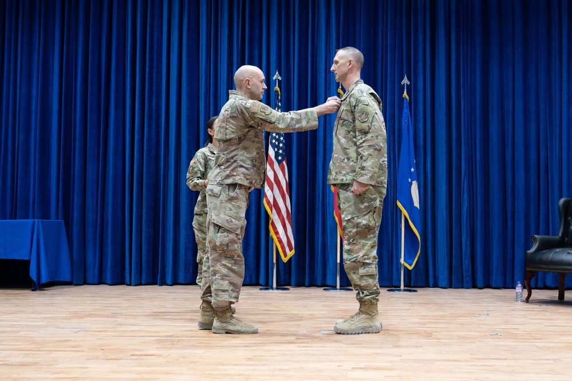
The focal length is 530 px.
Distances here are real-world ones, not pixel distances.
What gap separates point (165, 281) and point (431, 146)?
11.1 feet

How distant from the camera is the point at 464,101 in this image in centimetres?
608

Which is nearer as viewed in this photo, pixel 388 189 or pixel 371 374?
pixel 371 374

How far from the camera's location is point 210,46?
6305 mm

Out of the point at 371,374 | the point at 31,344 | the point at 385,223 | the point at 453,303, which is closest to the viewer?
the point at 371,374

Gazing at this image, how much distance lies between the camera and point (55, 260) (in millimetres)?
5512

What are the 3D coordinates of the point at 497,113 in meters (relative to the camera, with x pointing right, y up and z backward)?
(2.41, 0.87, -6.07)

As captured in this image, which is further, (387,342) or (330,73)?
(330,73)

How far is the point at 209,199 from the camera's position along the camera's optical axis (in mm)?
2975

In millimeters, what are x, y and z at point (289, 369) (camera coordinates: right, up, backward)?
(14, -707, -2102)

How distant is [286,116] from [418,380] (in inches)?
58.8

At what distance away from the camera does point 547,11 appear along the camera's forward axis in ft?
20.2

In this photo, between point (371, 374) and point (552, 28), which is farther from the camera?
point (552, 28)

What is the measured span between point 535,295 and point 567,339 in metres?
2.66

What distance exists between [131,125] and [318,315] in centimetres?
367

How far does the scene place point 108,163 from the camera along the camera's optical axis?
20.4 ft

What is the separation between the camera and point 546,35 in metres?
6.14

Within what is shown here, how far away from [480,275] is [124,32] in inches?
197

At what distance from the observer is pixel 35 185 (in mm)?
6238

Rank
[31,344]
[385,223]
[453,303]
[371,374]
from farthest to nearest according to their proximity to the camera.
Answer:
1. [385,223]
2. [453,303]
3. [31,344]
4. [371,374]

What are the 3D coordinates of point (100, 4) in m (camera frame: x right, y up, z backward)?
(-2.25, 2.25, -6.46)

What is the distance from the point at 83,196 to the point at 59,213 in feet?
1.07

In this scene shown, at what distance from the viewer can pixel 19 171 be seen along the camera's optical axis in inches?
248
